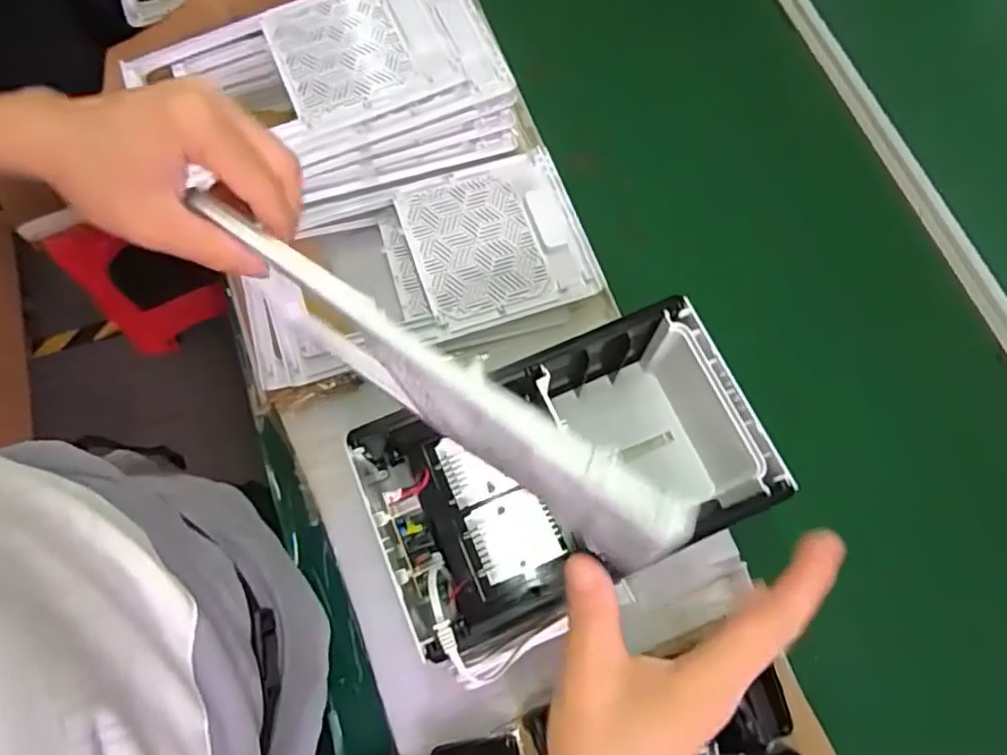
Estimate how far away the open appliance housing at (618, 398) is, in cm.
62.6
